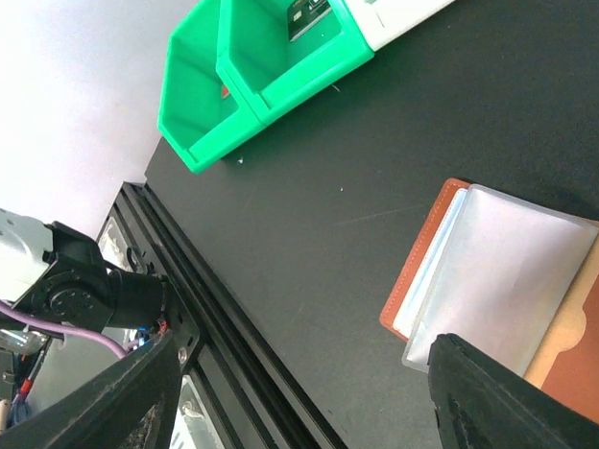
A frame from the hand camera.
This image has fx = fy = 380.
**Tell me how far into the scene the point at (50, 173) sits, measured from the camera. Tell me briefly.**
23.4 inches, roughly.

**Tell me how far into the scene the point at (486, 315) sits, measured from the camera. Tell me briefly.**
7.3 inches, roughly.

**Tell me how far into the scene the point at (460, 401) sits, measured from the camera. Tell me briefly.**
3.1 inches, roughly.

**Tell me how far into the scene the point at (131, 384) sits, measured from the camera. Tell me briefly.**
2.7 inches, roughly.

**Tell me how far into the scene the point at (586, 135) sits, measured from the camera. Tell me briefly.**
7.8 inches, roughly.

